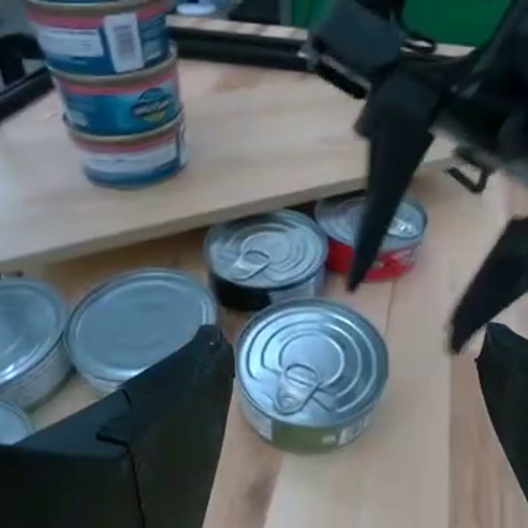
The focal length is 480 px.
Prompt: To make the centring error on the blue-labelled tin at (103, 38) worse, should the camera be rotated right or left?
Response: right

Prompt: Suppose a check flags an error unless the top lid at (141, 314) sits left of the gripper from the camera's view. Would the check pass?
Response: yes

Prompt: If the left and right halves of the photo were swapped, would the top lid end up in the right half?
Response: yes

